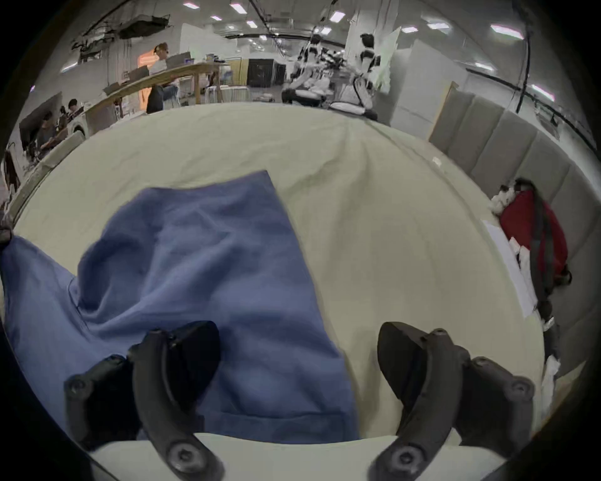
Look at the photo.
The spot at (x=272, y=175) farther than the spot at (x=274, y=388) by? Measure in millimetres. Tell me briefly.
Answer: Looks like 132 mm.
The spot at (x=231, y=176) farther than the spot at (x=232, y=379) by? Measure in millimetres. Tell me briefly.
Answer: Looks like 120 mm.
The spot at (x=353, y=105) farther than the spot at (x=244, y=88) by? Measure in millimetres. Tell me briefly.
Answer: Looks like 510 mm.
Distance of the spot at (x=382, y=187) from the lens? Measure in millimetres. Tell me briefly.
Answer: Somewhere near 237 mm.
